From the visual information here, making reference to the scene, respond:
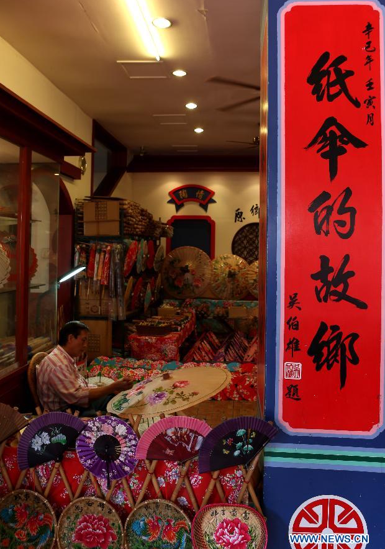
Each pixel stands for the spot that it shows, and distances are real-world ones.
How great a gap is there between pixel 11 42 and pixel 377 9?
12.4 feet

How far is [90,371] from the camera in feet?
19.3

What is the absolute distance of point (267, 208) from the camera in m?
2.22

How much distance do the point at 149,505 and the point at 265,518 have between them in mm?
527

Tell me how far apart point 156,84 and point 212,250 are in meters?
4.60

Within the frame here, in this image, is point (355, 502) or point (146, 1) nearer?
point (355, 502)

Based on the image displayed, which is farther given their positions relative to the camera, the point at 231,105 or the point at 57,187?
the point at 231,105

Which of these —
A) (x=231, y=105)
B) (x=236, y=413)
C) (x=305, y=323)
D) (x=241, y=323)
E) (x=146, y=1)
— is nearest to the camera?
(x=305, y=323)

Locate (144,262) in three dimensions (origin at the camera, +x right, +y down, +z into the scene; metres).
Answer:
(-0.79, -0.20, 8.01)

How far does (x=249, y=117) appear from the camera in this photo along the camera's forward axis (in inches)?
279

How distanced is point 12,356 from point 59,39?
3046 mm

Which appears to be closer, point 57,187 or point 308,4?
point 308,4

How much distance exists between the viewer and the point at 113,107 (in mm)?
6780

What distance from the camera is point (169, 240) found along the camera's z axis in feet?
33.2

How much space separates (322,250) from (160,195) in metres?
8.11

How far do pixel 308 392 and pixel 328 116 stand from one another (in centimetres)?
125

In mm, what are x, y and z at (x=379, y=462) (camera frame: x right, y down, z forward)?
(849, 854, 2188)

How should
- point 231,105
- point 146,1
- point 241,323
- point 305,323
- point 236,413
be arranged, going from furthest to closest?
point 241,323 > point 231,105 > point 236,413 > point 146,1 > point 305,323

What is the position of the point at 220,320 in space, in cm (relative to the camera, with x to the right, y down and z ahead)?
(53, 88, 926)

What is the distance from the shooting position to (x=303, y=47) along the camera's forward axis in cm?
220

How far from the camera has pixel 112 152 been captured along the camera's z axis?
9.38 meters

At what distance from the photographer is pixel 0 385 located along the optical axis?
134 inches

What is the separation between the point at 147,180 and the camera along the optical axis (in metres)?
10.1
